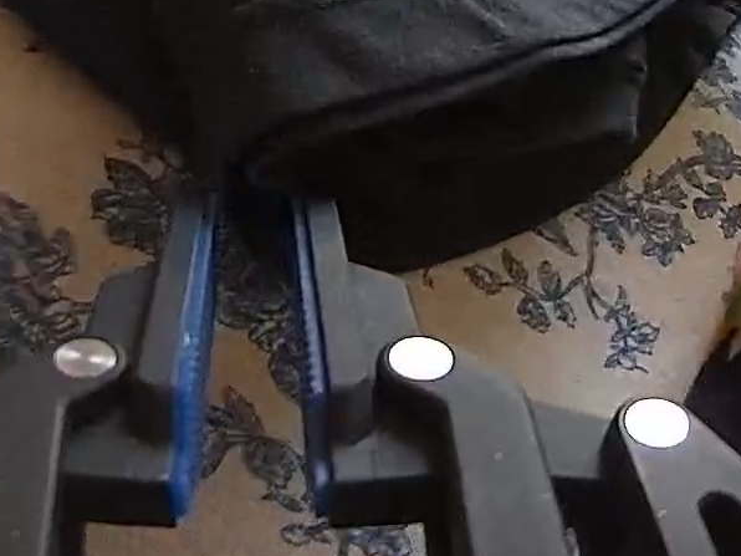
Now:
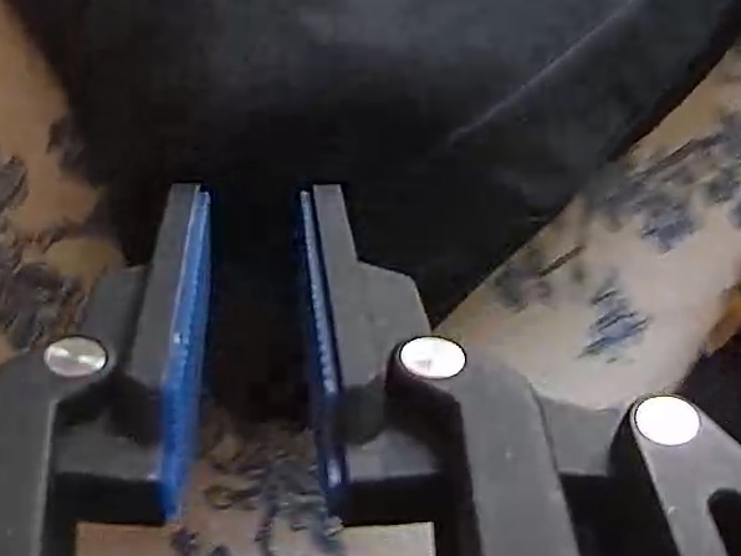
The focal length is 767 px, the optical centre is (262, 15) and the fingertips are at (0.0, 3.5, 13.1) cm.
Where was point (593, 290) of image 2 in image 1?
[606, 307]
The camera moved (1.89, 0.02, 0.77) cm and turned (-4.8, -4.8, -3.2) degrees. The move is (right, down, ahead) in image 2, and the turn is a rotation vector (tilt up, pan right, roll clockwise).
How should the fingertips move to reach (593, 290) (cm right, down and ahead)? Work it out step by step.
In image 1: (606, 307)
Lens distortion: too large to triangulate
Depth by eye ≈ 15.6 cm
Right of the camera ≈ 7.6 cm
Down from the camera ≈ 6.3 cm
Offset = (right, down, depth) − fingertips = (7.6, 6.3, 15.6) − (0.0, 3.5, 13.1) = (7.6, 2.8, 2.5) cm
Between the fingers? no
